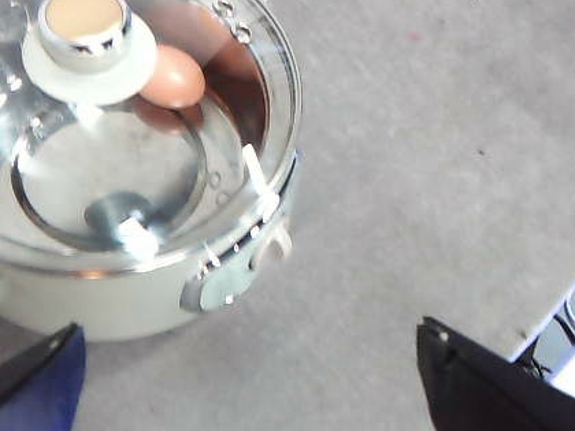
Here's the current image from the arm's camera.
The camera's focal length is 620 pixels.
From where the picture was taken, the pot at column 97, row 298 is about 13.0 in away.
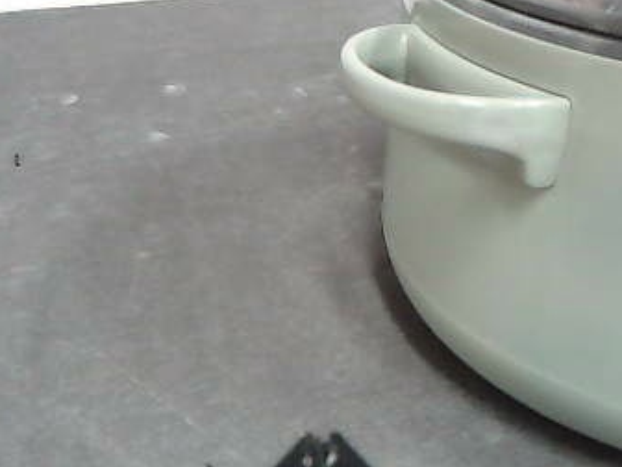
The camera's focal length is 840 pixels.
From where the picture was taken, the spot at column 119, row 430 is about 11.2 in away.
